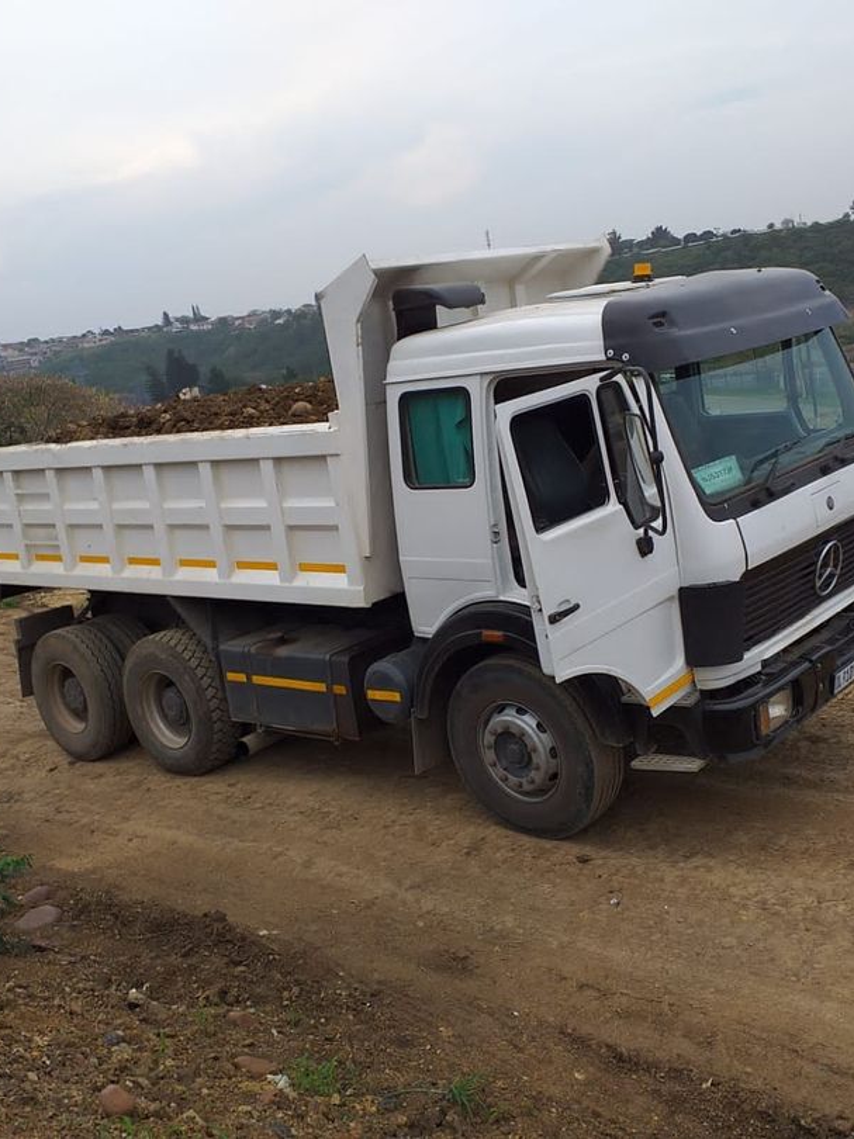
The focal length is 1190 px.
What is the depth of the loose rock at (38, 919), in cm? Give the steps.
Opposite edges: (15, 926), (61, 911)
Actual span: about 24.7 cm
Span in pixels = sqrt((61 - 15)^2 + (926 - 911)^2) = 48 px
Distance = focal length * actual span / span in pixels = 1190 * 24.7 / 48 = 612.4 cm
